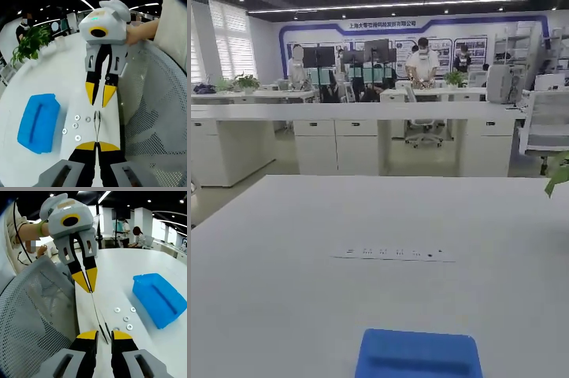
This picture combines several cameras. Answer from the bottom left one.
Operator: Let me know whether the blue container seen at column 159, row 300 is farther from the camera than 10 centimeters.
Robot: yes
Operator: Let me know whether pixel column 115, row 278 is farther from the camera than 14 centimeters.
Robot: yes
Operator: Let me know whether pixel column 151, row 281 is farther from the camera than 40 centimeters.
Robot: no
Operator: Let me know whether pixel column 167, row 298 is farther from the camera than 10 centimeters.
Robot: yes
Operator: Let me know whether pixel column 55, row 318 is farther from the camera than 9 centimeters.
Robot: yes
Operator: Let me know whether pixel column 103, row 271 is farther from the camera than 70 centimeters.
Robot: no
